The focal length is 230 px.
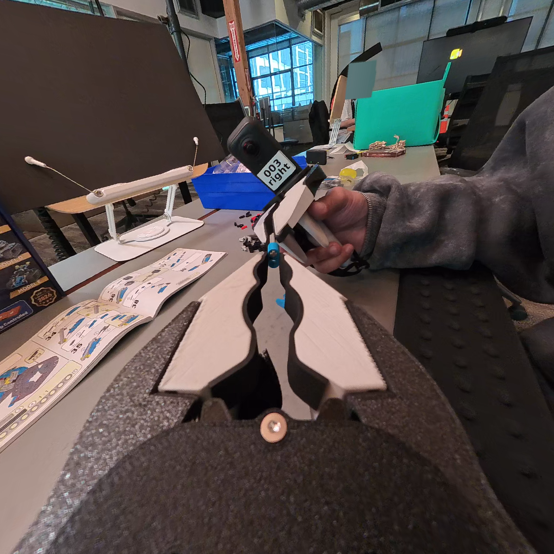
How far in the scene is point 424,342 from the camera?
212 mm

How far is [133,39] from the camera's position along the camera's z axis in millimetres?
464

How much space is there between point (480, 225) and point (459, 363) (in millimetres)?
170

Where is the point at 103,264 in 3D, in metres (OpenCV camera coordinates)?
(-0.359, -0.026, 0.480)

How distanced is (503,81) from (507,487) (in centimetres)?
158.4

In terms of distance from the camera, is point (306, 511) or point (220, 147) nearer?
point (306, 511)

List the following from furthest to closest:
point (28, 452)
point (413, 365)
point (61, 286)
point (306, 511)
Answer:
point (61, 286) > point (28, 452) > point (413, 365) > point (306, 511)

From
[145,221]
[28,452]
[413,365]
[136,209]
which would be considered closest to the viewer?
[413,365]

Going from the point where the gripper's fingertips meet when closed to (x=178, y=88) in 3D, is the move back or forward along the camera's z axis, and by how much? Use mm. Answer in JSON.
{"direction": "forward", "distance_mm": 370}

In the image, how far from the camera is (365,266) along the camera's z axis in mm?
295

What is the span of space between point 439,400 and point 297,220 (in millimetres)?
137

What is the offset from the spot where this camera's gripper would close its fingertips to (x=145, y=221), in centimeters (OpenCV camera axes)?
(-139.5, -57.4, 230.8)

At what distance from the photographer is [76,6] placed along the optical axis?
116.95 inches

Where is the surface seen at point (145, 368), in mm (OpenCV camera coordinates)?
(-38, 27, 68)

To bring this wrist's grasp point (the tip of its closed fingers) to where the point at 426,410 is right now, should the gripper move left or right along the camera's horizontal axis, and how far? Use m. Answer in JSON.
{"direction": "right", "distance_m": 0.038}

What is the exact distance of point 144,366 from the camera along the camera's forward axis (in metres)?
0.07

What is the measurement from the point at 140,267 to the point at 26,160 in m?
0.22

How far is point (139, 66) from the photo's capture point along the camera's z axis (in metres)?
0.47

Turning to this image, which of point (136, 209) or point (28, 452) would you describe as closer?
point (28, 452)

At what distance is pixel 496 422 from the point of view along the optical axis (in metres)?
0.15

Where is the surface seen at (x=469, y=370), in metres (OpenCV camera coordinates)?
(0.153, 0.074, 0.185)

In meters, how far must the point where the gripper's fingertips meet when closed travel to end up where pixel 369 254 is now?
0.19

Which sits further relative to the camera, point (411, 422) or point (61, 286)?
point (61, 286)

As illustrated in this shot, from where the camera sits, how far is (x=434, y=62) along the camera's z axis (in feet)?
14.51

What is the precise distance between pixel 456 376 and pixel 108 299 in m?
0.44

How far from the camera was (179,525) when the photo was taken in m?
0.04

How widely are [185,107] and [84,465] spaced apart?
26.19 inches
